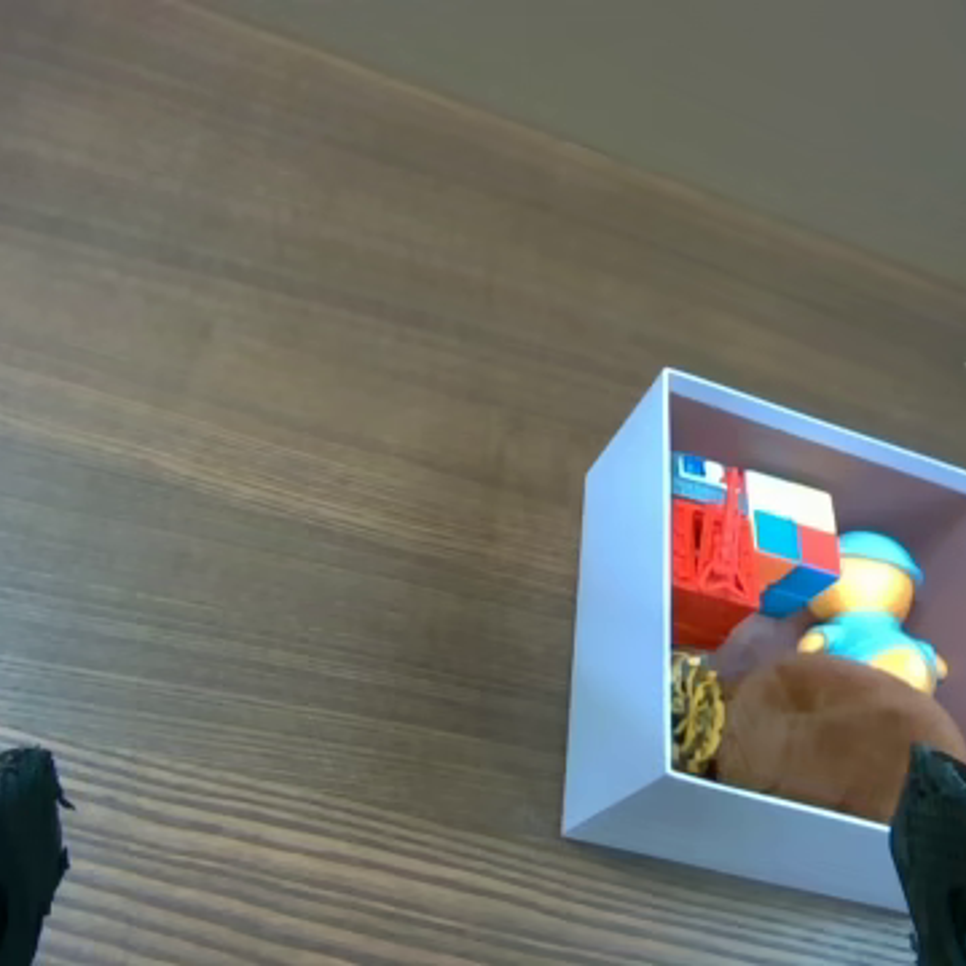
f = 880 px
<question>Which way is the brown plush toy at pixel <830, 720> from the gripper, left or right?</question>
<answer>right</answer>
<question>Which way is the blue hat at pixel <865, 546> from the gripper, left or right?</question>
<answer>right</answer>
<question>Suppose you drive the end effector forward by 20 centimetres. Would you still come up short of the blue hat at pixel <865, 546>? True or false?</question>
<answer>true</answer>
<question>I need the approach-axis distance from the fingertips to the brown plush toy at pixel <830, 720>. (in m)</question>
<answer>0.200</answer>
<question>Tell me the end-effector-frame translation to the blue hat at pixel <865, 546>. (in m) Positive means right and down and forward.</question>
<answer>[0.195, 0.150, 0.313]</answer>
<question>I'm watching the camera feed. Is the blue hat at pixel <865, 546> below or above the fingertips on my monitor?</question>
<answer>above</answer>
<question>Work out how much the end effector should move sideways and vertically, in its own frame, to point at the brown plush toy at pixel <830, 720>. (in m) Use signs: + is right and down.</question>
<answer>[0.139, 0.164]</answer>
